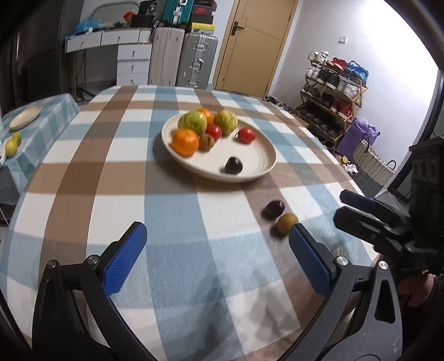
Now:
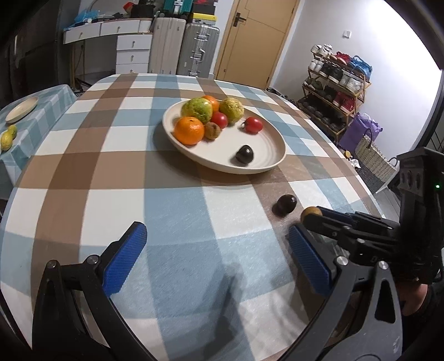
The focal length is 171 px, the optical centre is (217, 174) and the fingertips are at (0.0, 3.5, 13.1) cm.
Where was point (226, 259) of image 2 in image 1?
[217, 257]
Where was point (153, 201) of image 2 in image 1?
[152, 206]
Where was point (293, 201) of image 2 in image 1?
[281, 206]
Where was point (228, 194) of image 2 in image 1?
[221, 200]
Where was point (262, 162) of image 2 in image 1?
[253, 170]
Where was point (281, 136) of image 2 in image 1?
[272, 145]
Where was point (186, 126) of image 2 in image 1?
[182, 138]
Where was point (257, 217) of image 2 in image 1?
[247, 221]
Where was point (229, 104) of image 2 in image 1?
[223, 117]
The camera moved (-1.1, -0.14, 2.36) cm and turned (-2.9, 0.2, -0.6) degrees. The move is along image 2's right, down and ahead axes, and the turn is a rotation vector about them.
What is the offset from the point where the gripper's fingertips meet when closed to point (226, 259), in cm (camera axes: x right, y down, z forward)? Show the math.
Same point in image 1: (217, 257)
Lens distortion: small
Without the rotation = (217, 257) rotated by (2.9, -0.2, 0.6) degrees = (216, 247)
Shift in y = 247 − 259 = -12 px
Pixels from centre = 247 − 174 = 73 px
Depth = (focal length × move down − pixels from centre × move ahead) ÷ shift = (171 × (-0.14) − 73 × 2.36) ÷ (-12) = (-23.94 − 172.28) ÷ (-12) = -196.22 ÷ (-12) = 16.4 cm
Right of the camera ≈ 0.9 cm
Down from the camera ≈ 9.0 cm
Offset = (right, down, depth) − fingertips = (0.9, 9.0, 16.4) − (0.0, 3.5, 13.1) = (0.9, 5.5, 3.3) cm
Between the fingers? no
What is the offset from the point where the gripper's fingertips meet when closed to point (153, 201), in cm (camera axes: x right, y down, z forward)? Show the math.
Same point in image 1: (152, 206)
Lens distortion: small
Without the rotation = (152, 206) rotated by (2.9, -0.2, 0.6) degrees = (152, 196)
Shift in y = 196 − 201 = -5 px, too small to triangulate
Estimated depth ≈ 18.9 cm
Right of the camera ≈ -7.5 cm
Down from the camera ≈ 3.2 cm
Offset = (right, down, depth) − fingertips = (-7.5, 3.2, 18.9) − (0.0, 3.5, 13.1) = (-7.5, -0.3, 5.8) cm
Between the fingers? no
